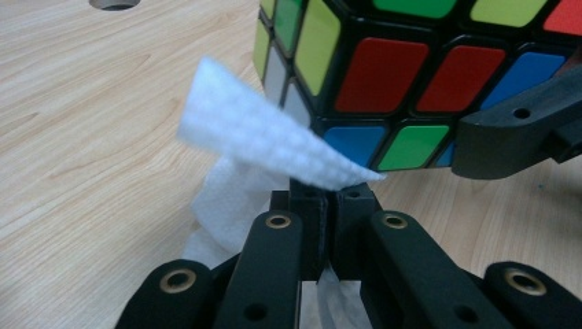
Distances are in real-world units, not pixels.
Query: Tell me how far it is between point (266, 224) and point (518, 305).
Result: 6.1 centimetres
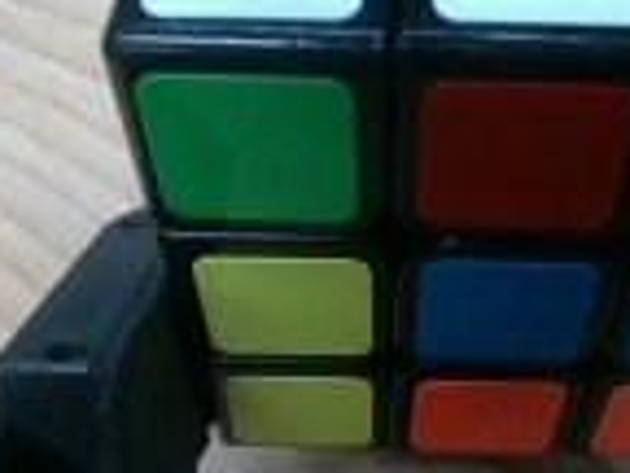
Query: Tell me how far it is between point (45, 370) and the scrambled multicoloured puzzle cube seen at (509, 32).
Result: 3.8 centimetres
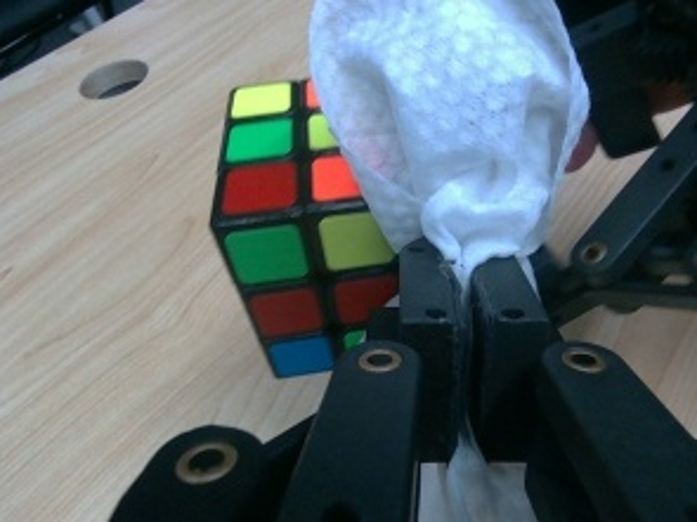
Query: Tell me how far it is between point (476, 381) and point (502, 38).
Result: 6.0 centimetres
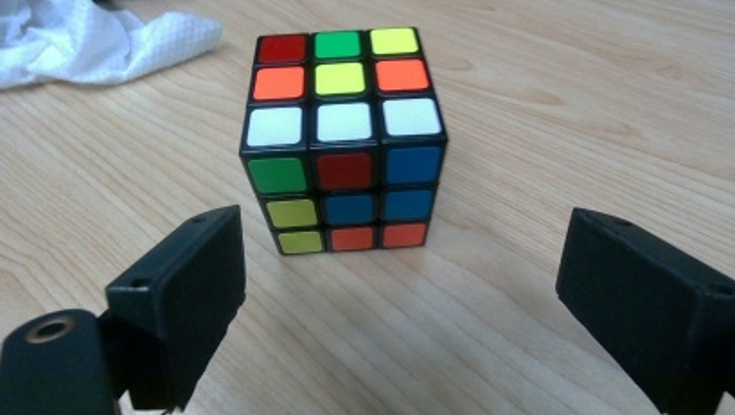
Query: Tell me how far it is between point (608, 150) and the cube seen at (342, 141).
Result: 13.7 centimetres
